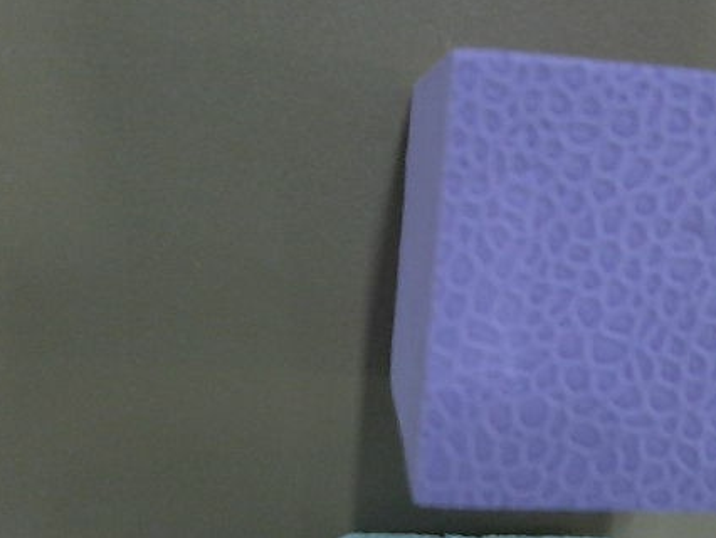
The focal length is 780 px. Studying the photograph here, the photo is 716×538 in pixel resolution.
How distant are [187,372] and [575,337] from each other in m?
0.090

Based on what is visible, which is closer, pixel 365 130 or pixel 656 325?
pixel 656 325

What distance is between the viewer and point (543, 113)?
9.6cm

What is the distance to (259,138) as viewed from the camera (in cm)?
15.5

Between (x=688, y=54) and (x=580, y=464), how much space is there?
0.094 metres

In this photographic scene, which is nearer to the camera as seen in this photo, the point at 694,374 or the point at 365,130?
the point at 694,374

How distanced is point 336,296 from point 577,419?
69 mm

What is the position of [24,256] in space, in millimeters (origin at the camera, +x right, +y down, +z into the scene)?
(-65, -2, 158)

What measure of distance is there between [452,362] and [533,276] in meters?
0.015

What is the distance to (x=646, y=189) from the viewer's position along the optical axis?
0.321 feet

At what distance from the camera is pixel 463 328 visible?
10.1cm

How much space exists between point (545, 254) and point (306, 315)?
72 mm

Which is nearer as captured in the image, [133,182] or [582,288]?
[582,288]

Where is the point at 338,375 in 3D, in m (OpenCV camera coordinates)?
(-0.004, 0.022, 0.164)

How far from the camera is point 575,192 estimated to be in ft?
0.321

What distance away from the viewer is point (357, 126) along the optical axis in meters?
0.154

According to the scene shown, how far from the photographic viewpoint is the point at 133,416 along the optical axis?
16.4cm

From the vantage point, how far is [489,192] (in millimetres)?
98

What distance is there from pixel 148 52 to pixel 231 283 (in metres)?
0.047

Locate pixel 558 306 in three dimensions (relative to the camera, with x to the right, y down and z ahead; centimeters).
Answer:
(2.6, 0.5, 10.0)

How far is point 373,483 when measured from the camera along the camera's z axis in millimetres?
168
